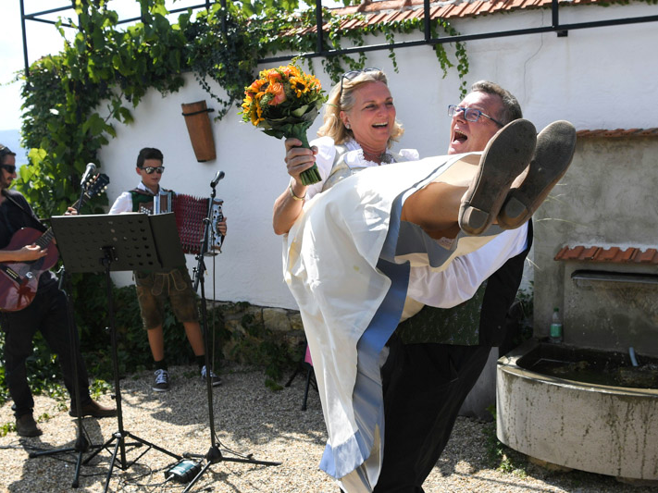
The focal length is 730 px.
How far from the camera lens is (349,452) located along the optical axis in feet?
7.44

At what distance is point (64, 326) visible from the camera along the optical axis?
552 cm

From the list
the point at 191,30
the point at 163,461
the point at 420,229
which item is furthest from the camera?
the point at 191,30

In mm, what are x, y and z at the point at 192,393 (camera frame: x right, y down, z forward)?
(-1184, 1281, 6320)

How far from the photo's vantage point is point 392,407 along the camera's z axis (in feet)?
8.29

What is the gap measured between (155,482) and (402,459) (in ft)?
8.19

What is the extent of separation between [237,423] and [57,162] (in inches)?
143

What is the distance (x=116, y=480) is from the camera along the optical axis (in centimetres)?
454

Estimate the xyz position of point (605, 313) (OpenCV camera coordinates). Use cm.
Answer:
(175, 42, 465)

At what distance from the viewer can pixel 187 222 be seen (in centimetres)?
644

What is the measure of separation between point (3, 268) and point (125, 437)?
158 centimetres

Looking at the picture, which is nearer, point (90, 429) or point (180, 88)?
point (90, 429)

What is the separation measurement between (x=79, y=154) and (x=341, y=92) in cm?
514

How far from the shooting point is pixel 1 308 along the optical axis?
5.25 meters

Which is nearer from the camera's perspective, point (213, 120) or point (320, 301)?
point (320, 301)

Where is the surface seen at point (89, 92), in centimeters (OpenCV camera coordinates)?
(-251, -161, 758)

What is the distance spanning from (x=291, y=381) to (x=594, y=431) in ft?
9.60

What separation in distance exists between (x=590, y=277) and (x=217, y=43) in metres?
3.82

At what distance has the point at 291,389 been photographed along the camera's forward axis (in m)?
6.21

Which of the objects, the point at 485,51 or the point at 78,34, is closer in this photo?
the point at 485,51

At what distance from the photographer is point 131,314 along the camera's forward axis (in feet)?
24.5

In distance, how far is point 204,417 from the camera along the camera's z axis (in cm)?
571

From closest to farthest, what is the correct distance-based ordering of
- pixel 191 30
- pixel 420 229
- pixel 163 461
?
1. pixel 420 229
2. pixel 163 461
3. pixel 191 30
